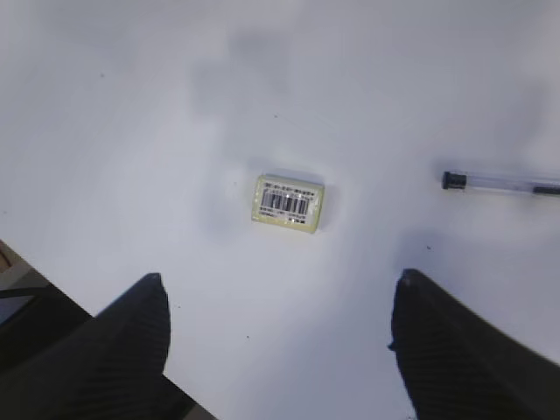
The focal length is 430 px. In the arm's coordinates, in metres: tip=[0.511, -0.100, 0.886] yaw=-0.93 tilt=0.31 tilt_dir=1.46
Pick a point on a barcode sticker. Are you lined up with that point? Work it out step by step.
Barcode sticker: pixel (289, 203)
Where the gripper would land: (313, 211)
Gap right in the picture: about -0.011 m
Gap up in the picture: about 0.003 m
Picture right, in the arm's axes = (cos(yaw), sin(yaw)) = (cos(-0.93), sin(-0.93)) = (0.598, -0.802)
Picture up, in the arm's axes = (-sin(yaw), cos(yaw)) = (0.802, 0.598)
Move = gap right * picture right + gap up * picture up = -0.011 * (0.598, -0.802) + 0.003 * (0.802, 0.598) = (-0.004, 0.011) m
New position = tip + move = (0.511, -0.100) + (-0.004, 0.011) = (0.507, -0.089) m
Length of the move = sqrt((-0.004)^2 + 0.011^2) = 0.012 m
Lined up (within 0.02 m)? 0.012 < 0.02, so yes
